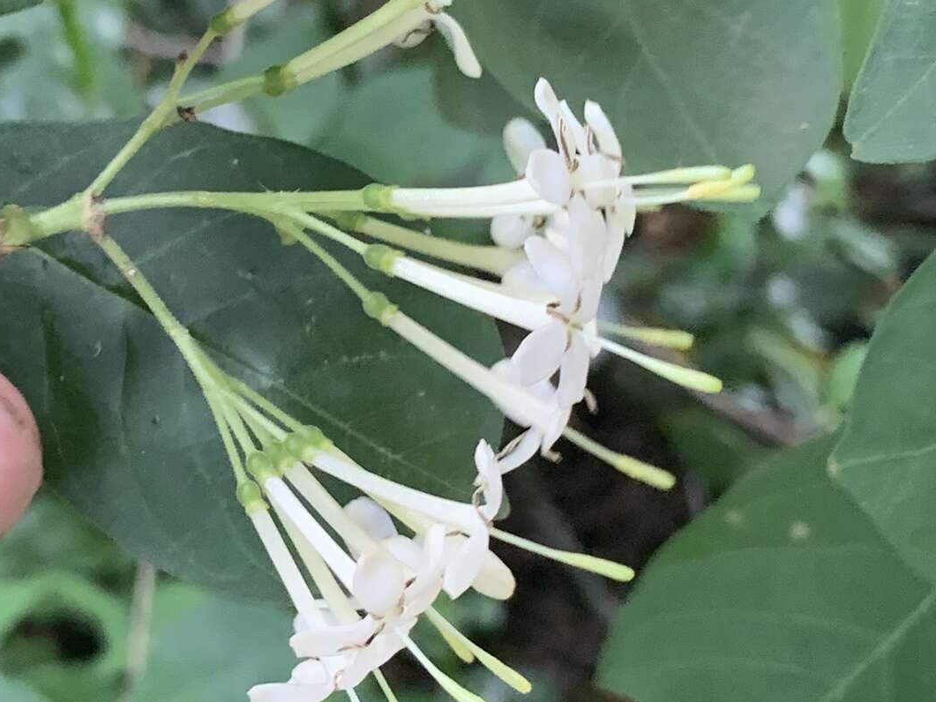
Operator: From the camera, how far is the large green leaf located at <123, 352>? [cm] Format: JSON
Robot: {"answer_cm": 16.1}
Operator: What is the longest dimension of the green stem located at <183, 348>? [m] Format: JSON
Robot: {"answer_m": 0.020}
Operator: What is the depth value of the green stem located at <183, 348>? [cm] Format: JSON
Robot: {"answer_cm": 14.1}
